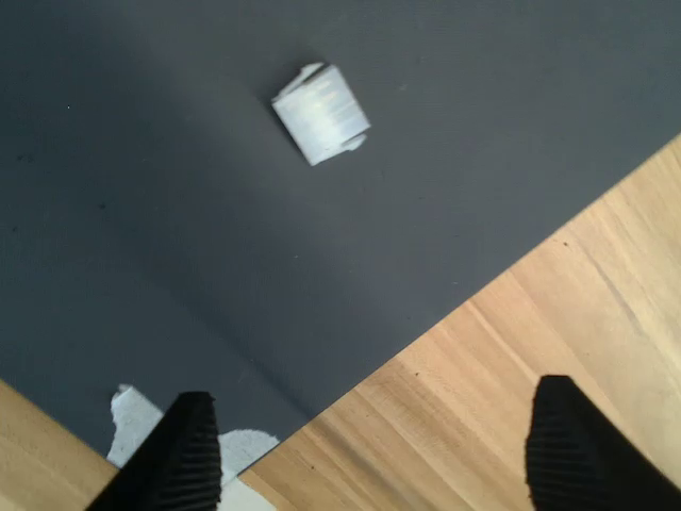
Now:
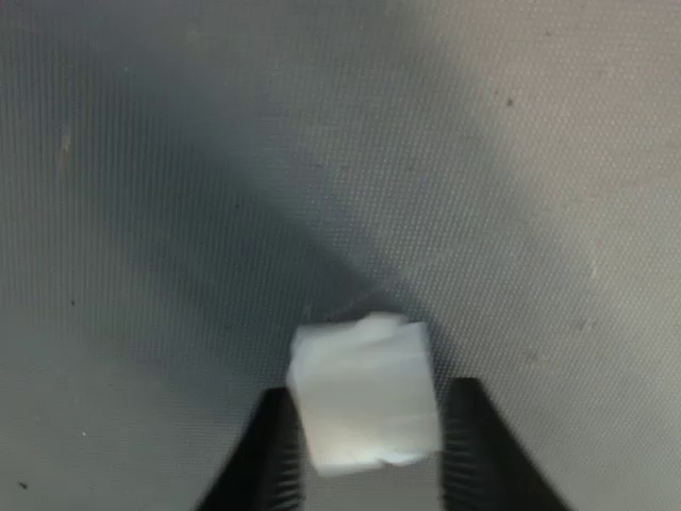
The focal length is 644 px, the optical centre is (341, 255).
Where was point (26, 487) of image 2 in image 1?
[104, 209]
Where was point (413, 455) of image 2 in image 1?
[341, 139]
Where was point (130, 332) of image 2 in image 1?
[176, 84]
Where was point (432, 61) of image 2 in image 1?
out of view
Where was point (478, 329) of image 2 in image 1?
[370, 72]
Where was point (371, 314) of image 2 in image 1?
[312, 65]
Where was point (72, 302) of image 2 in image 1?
[143, 65]
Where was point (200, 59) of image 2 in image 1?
out of view
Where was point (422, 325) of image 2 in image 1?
[340, 71]
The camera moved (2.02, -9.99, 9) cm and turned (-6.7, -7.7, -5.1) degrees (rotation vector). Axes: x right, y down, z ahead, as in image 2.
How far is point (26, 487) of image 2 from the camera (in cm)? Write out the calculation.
Match in image 1: (104, 209)
Lens distortion: small
Without the rotation = (104, 209) rotated by (6.7, 7.7, 5.1) degrees = (203, 119)
Disparity in y = 119 - 487 = -368 px
Pixels from centre = 119 - 255 = -136 px
Depth = (focal length · move down - pixels from centre · move ahead) / disparity = (644 · (-9.99) - (-136) · 9) / (-368) = (-6433.56 - (-1224)) / (-368) = -5209.56 / (-368) = 14.2 cm
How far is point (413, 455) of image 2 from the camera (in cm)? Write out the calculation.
Match in image 1: (341, 139)
Lens distortion: small
Without the rotation = (341, 139) rotated by (6.7, 7.7, 5.1) degrees = (444, 62)
Disparity in y = 62 - 455 = -393 px
Pixels from centre = 62 - 255 = -193 px
Depth = (focal length · move down - pixels from centre · move ahead) / disparity = (644 · (-9.99) - (-193) · 9) / (-393) = (-6433.56 - (-1737)) / (-393) = -4696.56 / (-393) = 12.0 cm
